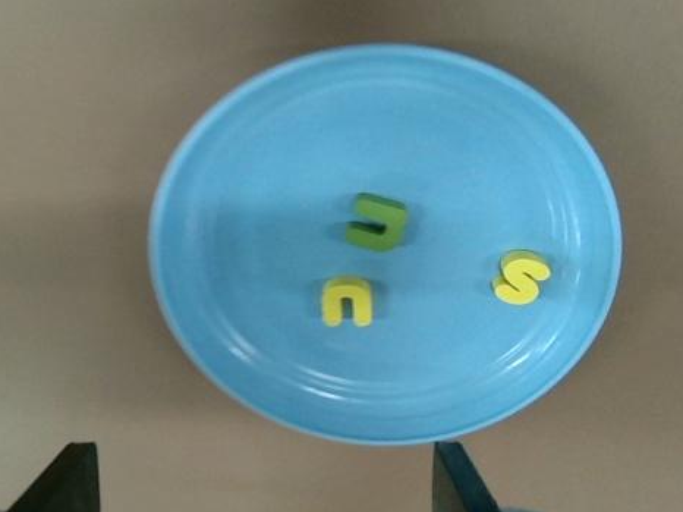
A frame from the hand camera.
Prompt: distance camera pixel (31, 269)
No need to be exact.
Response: 28 centimeters.

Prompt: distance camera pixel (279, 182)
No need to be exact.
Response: 24 centimeters.

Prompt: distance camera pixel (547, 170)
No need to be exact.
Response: 23 centimeters.

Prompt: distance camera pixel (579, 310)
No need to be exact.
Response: 26 centimeters.

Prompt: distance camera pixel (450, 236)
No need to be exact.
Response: 25 centimeters.

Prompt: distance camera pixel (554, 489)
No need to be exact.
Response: 34 centimeters.

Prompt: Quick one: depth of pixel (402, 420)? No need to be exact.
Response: 29 centimeters.

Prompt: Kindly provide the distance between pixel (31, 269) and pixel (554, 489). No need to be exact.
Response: 31 centimeters.

